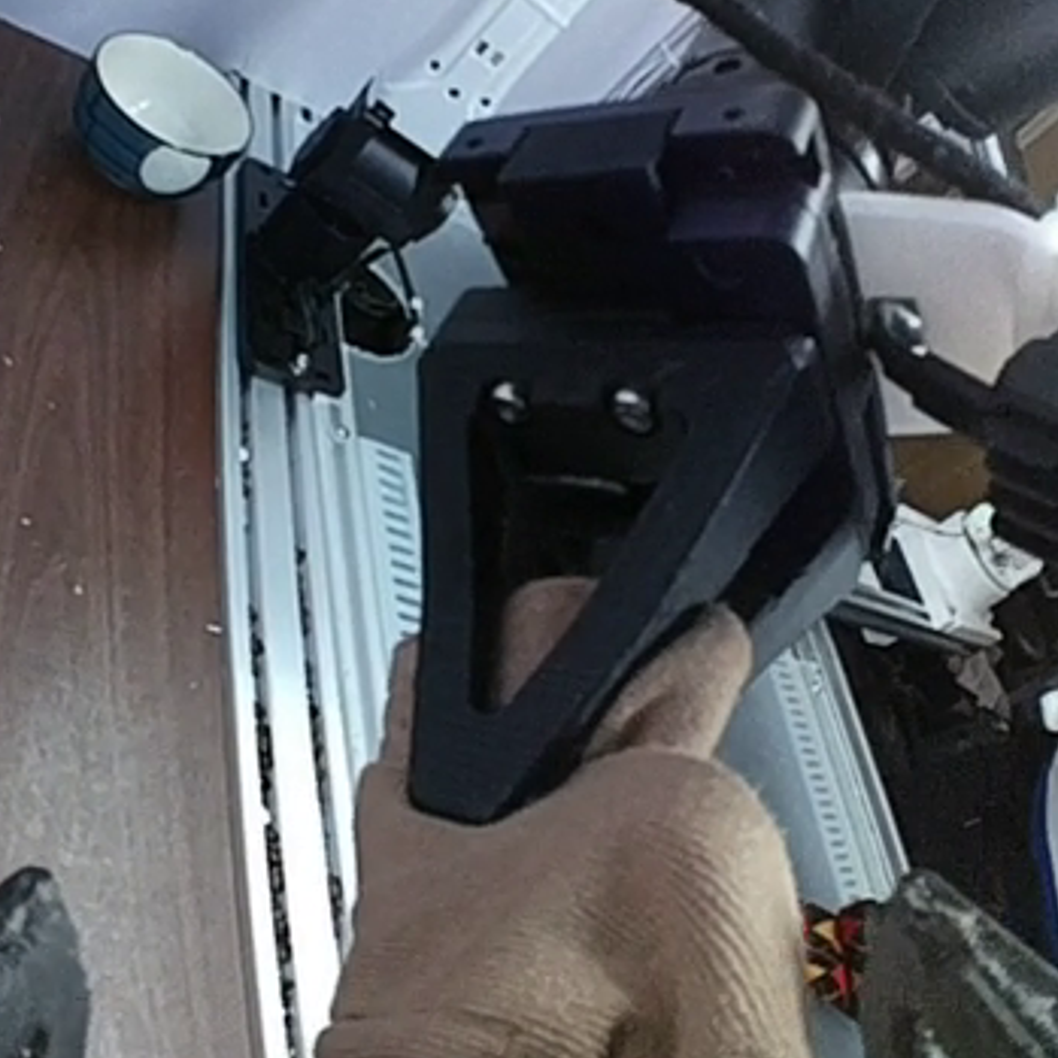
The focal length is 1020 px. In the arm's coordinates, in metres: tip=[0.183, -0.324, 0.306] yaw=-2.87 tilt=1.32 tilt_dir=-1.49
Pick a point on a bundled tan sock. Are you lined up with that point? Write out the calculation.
Bundled tan sock: at (592, 950)
Going straight down, the gripper lands at: (418, 966)
Gap right in the image: about 0.012 m
Gap up in the image: about 0.001 m
Image right, in the arm's axes = (cos(yaw), sin(yaw)) = (cos(-2.87), sin(-2.87)) = (-0.963, -0.268)
Image up, in the arm's axes = (-sin(yaw), cos(yaw)) = (0.268, -0.963)
Move = gap right * image right + gap up * image up = 0.012 * (-0.963, -0.268) + 0.001 * (0.268, -0.963) = (-0.011, -0.004) m
Goal = tip + move = (0.183, -0.324) + (-0.011, -0.004) = (0.172, -0.328) m
Length of the move = sqrt((-0.011)^2 + (-0.004)^2) = 0.012 m
Lined up (within 0.02 m)? 0.012 < 0.02, so yes
